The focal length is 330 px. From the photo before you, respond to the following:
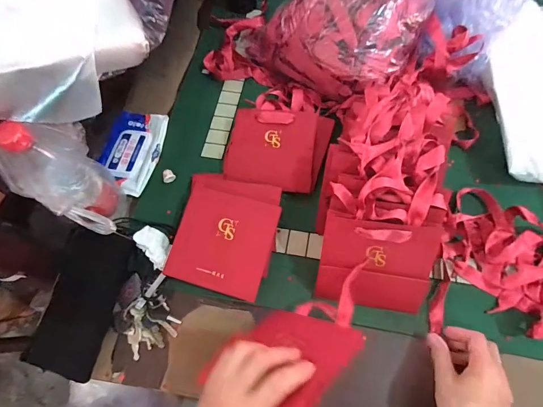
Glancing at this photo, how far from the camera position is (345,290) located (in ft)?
1.34

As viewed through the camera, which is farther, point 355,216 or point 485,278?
point 485,278

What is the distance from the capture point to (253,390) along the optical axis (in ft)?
0.98

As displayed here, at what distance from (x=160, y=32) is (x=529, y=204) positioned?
61.7 centimetres

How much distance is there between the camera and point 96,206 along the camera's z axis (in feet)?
1.51

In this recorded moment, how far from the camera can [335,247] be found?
1.378 ft

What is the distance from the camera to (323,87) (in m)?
0.57

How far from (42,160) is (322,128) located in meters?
0.40

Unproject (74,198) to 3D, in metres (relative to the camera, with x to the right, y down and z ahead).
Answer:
(-0.249, -0.007, 0.411)

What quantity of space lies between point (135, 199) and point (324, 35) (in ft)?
1.35

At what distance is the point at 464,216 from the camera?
1.556 feet

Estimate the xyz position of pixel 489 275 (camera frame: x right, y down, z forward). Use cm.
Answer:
(30.5, 10.1, 45.7)

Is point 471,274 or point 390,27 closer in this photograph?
point 471,274

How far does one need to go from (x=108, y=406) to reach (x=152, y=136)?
2.197 ft

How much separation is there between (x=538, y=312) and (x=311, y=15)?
1.781 feet

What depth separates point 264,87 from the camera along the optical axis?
2.087ft

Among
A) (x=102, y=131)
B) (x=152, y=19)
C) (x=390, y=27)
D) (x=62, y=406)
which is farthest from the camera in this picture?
(x=62, y=406)

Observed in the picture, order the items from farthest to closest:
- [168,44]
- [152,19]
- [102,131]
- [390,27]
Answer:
1. [168,44]
2. [102,131]
3. [390,27]
4. [152,19]

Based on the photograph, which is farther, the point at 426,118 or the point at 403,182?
the point at 426,118

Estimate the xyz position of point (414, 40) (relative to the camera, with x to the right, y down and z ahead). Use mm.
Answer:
(238, -271, 542)

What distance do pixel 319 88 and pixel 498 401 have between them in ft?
1.64

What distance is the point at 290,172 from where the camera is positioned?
1.745ft

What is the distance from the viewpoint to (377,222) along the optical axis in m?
0.39
